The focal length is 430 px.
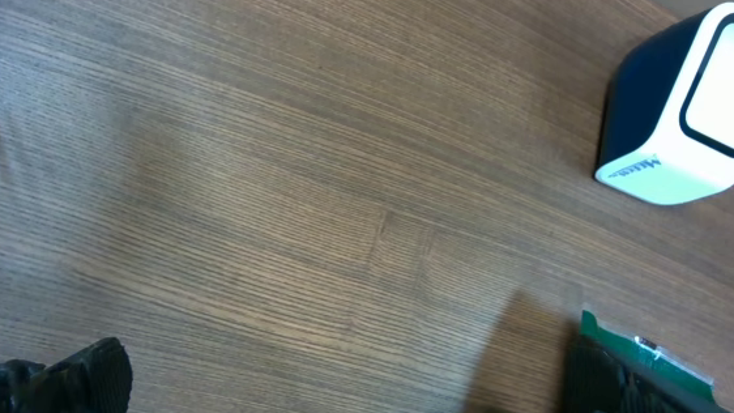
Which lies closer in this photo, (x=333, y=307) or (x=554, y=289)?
(x=333, y=307)

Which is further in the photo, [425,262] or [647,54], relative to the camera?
[647,54]

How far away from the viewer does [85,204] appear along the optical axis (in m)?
0.225

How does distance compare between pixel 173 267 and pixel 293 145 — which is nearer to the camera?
pixel 173 267

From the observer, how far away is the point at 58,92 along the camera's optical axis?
0.750ft

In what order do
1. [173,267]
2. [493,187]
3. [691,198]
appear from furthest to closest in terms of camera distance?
1. [691,198]
2. [493,187]
3. [173,267]

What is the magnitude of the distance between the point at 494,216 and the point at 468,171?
0.123ft

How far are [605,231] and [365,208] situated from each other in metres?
0.204

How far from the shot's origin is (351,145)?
283 mm

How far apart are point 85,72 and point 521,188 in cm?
29.8

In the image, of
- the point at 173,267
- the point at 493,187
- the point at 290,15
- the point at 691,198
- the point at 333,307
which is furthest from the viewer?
the point at 691,198

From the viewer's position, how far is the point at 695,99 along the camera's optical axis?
29.4cm

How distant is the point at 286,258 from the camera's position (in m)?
0.257

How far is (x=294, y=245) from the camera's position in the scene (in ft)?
0.852

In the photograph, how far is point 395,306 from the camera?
0.903 feet

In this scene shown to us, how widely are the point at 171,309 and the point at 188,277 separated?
19 millimetres

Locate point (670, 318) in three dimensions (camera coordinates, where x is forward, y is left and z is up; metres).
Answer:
(0.354, -0.249, -0.092)

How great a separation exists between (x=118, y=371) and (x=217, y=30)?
234 mm

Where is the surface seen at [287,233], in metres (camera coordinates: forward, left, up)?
(0.259, 0.049, -0.017)

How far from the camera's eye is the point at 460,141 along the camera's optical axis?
0.312 meters

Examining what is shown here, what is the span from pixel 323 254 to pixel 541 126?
203mm

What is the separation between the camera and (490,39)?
0.335m

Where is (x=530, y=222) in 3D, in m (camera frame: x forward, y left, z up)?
(0.321, -0.122, -0.012)
